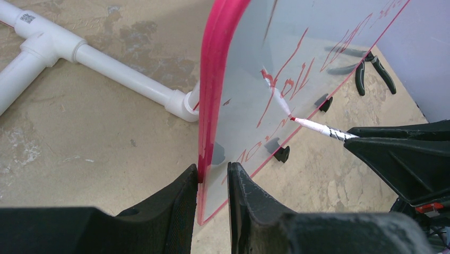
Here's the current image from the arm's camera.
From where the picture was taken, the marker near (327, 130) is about 22.8 cm away.
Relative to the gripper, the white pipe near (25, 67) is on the left.
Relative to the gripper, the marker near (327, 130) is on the right.
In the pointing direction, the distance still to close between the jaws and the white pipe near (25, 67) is 13.8 cm.
